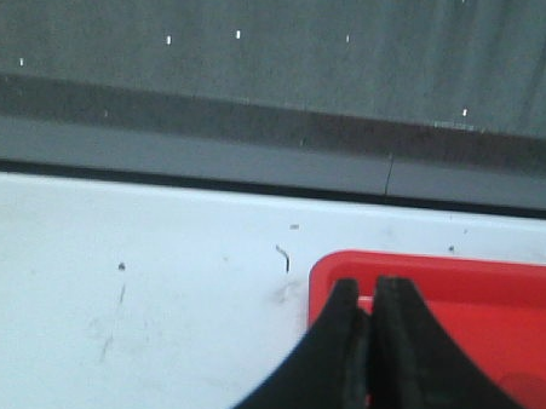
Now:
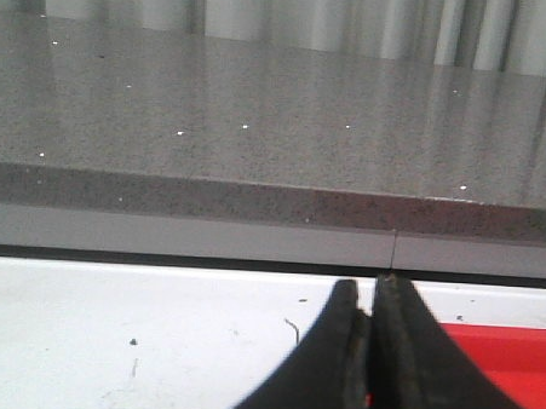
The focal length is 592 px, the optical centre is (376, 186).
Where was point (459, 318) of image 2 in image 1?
[451, 250]
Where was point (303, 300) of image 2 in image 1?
[294, 226]
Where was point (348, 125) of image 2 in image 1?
[348, 36]
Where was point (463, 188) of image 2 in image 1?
[464, 112]
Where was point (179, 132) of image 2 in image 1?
[168, 39]
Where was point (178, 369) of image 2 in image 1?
[168, 293]
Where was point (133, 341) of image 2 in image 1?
[121, 266]
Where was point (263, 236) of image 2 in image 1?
[255, 157]
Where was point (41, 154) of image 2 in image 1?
[21, 60]
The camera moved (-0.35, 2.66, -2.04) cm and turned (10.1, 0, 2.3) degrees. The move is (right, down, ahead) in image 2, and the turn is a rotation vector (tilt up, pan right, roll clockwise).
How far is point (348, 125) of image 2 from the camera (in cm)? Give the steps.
In image 1: (348, 36)
Lens distortion: small
With the camera's turn undone = (348, 36) rotated by (-10.1, 0, -2.3) degrees = (345, 145)
Shift in y = 145 - 125 = 20 px
Pixels from centre = 145 - 186 = -41 px
Depth = (focal length * move down - pixels from centre * move ahead) / shift = (592 * 2.66 - (-41) * (-2.04)) / 20 = (1574.72 - 83.64) / 20 = 1491.08 / 20 = 74.6 cm
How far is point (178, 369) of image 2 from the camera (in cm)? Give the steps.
In image 1: (168, 293)
Lens distortion: small
With the camera's turn undone = (168, 293) rotated by (-10.1, 0, -2.3) degrees = (164, 414)
Shift in y = 414 - 369 = 45 px
Pixels from centre = 414 - 186 = 228 px
Depth = (focal length * move down - pixels from centre * move ahead) / shift = (592 * 2.66 - 228 * (-2.04)) / 45 = (1574.72 - (-465.12)) / 45 = 2039.84 / 45 = 45.3 cm
